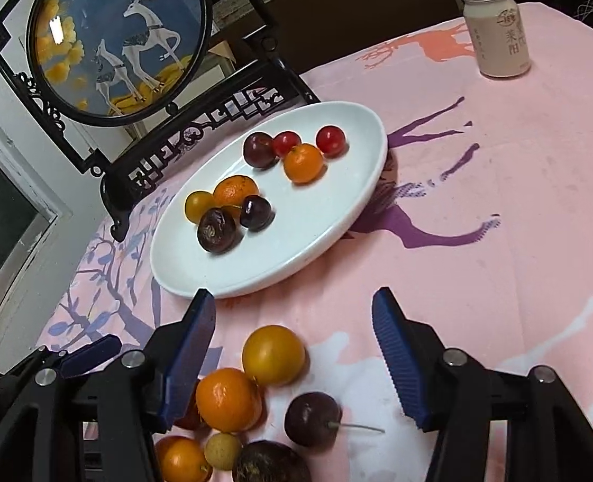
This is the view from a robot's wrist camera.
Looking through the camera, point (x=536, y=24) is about 29 cm away.
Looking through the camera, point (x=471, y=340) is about 15 cm away.
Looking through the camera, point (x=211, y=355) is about 23 cm away.
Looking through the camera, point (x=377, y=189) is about 26 cm away.
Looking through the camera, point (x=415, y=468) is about 12 cm away.
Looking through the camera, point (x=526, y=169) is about 19 cm away.
